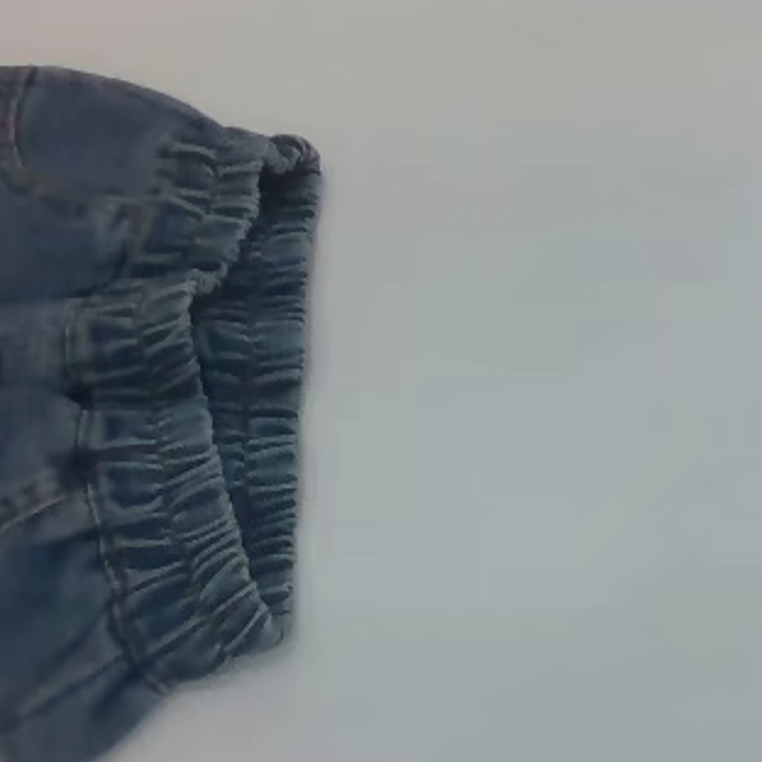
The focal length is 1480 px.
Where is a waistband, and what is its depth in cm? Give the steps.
Location: (189, 350)
Endpoints: (80, 398), (299, 412)
Apparent size = √((299 - 80)² + (412 - 398)²) = 219 px
Physical size ≈ 7.3 cm
Distance = focal length × physical size / apparent size = 1480 × 7.3 / 219 = 49.3 cm
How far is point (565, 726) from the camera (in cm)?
45.1
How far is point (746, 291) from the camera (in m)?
0.54
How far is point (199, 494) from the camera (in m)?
0.48
